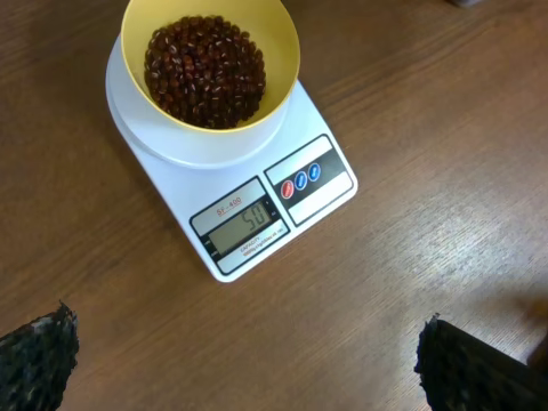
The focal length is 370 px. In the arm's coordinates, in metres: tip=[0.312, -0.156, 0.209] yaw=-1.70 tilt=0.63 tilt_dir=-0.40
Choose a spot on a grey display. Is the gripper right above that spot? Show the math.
Grey display: at (243, 223)
Going straight down, the gripper lands at: (201, 284)
Offset right in the picture ≈ 0.031 m
Offset up in the picture ≈ 0.049 m
Picture right, in the arm's axes = (cos(yaw), sin(yaw)) = (cos(-1.70), sin(-1.70)) = (-0.129, -0.992)
Picture up, in the arm's axes = (-sin(yaw), cos(yaw)) = (0.992, -0.129)
Move = offset right × picture right + offset up × picture up = 0.031 × (-0.129, -0.992) + 0.049 × (0.992, -0.129) = (0.045, -0.037) m
Target = tip + move = (0.312, -0.156) + (0.045, -0.037) = (0.357, -0.193) m
Distance to move = √(0.045² + (-0.037)²) = 0.058 m
Lined up (within 0.02 m)? 0.058 ≥ 0.02, so no
